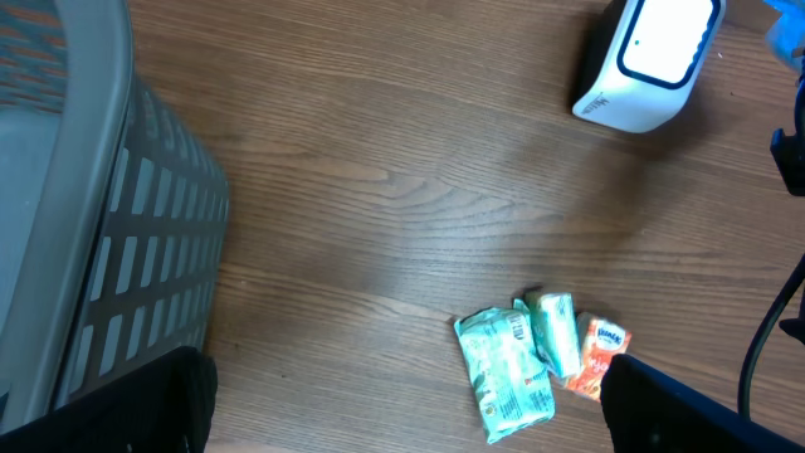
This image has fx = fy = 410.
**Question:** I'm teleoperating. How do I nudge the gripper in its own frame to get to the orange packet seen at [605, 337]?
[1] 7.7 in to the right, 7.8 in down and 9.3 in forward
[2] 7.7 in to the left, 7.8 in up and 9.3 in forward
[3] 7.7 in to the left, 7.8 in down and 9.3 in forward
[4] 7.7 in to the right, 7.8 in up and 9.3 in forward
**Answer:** [1]

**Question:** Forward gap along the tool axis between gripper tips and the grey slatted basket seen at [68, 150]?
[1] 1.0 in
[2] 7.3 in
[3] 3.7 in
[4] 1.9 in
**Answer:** [4]

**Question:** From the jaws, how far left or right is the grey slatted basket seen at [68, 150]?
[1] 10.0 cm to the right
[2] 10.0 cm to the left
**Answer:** [2]

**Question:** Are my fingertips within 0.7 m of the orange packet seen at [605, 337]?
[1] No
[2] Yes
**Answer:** [2]

